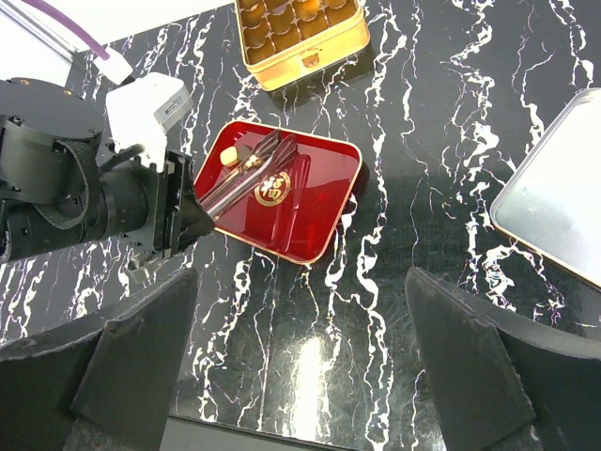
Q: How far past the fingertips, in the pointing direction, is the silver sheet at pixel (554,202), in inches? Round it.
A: 7
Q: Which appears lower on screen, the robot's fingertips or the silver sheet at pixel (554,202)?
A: the robot's fingertips
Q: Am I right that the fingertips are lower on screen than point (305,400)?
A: no
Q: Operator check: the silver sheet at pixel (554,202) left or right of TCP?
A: right
